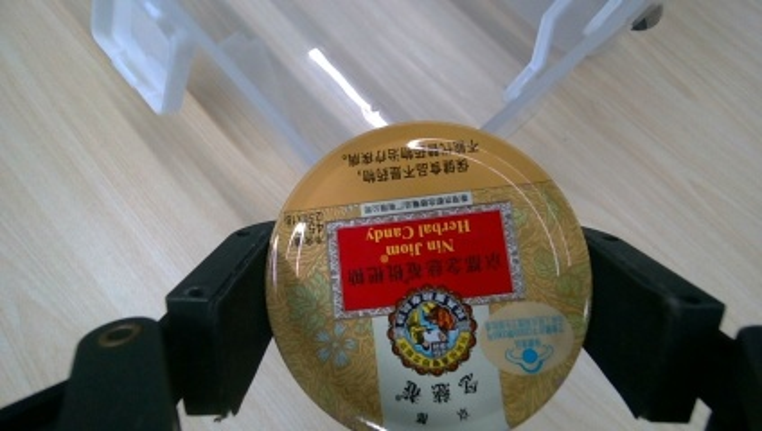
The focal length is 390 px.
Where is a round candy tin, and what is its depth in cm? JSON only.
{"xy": [430, 282], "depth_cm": 7.7}
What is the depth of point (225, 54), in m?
0.159
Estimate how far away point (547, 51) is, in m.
0.165
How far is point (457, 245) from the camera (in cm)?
7.7
